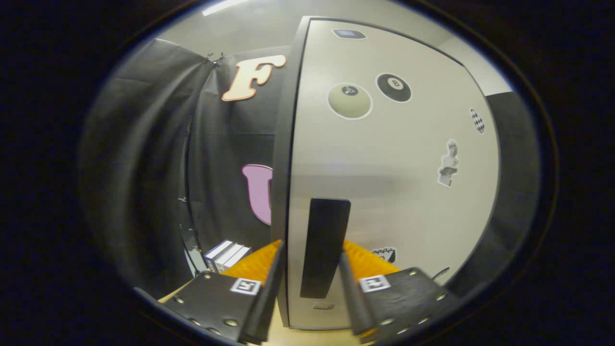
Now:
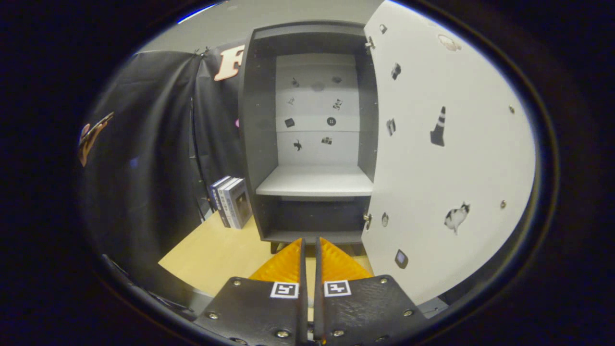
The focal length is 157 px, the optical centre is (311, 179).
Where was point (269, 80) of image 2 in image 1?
hidden
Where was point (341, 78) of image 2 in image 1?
hidden
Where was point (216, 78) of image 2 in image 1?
[225, 97]
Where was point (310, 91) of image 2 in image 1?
hidden
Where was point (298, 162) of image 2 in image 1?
hidden
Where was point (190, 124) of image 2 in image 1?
[183, 155]
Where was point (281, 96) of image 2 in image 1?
hidden
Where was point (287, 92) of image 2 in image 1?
hidden
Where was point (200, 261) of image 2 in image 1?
out of view
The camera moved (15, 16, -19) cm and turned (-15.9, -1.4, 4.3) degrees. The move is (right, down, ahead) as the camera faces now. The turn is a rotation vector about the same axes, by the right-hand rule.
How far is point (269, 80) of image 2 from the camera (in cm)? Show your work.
In image 1: hidden, so can't triangulate
Depth by eye: about 46.0 cm
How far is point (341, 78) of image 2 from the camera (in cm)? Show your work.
In image 1: hidden, so can't triangulate
Depth by eye: about 51.0 cm
